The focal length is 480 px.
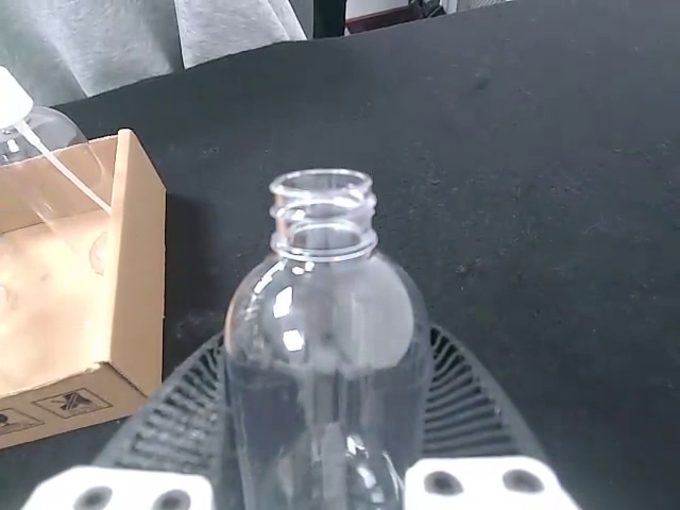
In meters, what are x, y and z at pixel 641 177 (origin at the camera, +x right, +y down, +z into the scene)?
(0.154, -0.036, 0.243)

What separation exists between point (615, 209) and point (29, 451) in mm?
301

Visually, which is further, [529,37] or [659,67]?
[529,37]

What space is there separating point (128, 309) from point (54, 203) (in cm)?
7.2

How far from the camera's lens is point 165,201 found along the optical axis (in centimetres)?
29.6

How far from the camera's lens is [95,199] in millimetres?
248

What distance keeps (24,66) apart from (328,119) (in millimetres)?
303

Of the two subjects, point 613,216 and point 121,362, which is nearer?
point 121,362

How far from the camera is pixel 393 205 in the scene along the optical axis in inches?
10.38

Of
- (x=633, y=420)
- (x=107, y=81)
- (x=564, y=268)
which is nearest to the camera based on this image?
(x=633, y=420)

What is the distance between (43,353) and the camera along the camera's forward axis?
25.0 centimetres

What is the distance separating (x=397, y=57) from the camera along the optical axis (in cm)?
33.3

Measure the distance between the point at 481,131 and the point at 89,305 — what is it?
9.43 inches

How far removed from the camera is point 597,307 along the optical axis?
0.211 meters

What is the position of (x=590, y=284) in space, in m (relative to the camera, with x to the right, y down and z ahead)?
(0.115, 0.016, 0.218)

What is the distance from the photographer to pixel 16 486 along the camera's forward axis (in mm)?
216

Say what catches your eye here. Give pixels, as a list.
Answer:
- clear bottle [324,352]

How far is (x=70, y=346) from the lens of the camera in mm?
249
